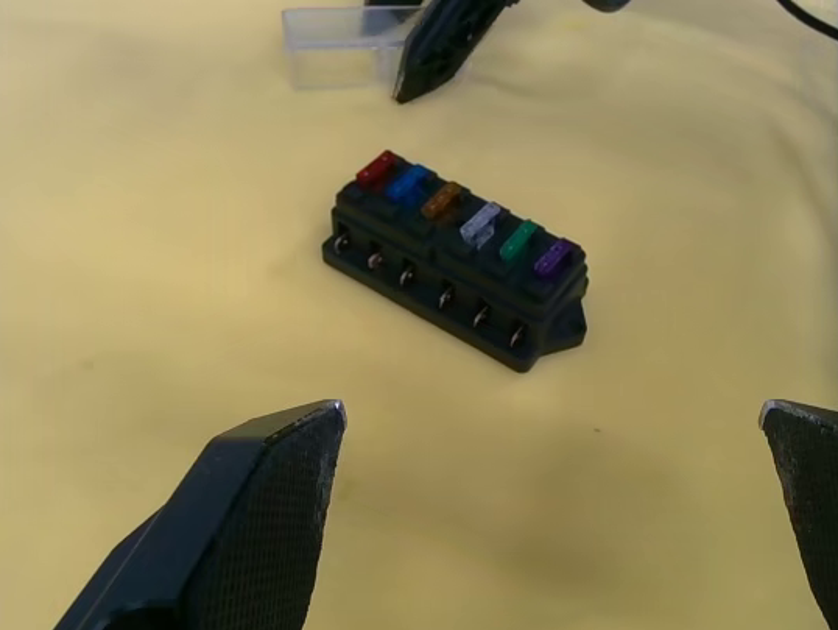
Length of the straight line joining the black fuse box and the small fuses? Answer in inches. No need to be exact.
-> 1 inch
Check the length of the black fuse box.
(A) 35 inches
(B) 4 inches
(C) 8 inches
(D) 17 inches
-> (B)
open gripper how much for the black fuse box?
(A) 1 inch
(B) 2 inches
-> (B)
